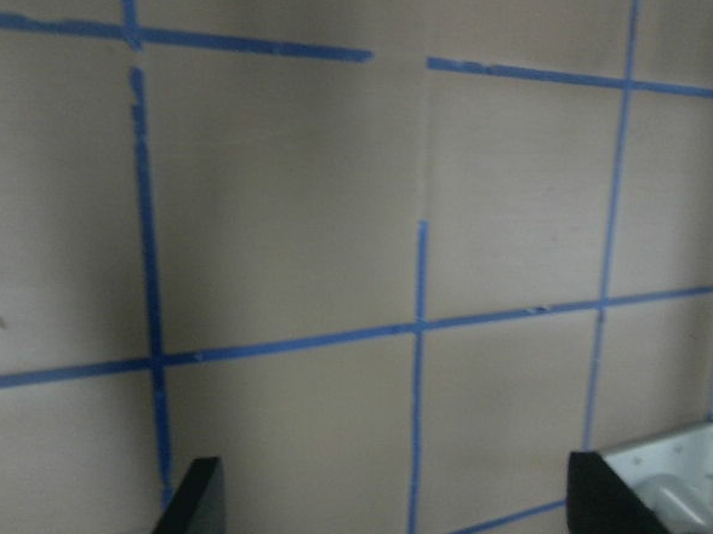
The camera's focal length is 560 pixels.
**What depth would a depth sensor at the camera report for the spot at (283,520) (metres)?**
0.529 meters

**Please tell me the depth of the spot at (326,155) as seen from the camera. I need it in metres.**
0.465 meters

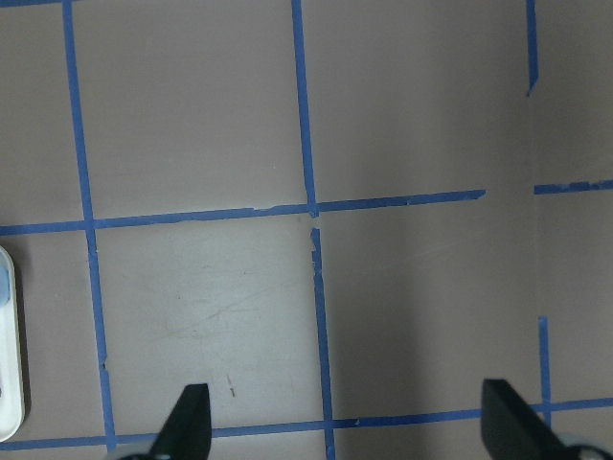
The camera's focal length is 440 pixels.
**What depth would a depth sensor at the camera report for the spot at (347,160) (metres)?**
0.474 meters

**Please tell me the depth of the spot at (223,436) as seen from the camera. I need it in metres.**
0.492 meters

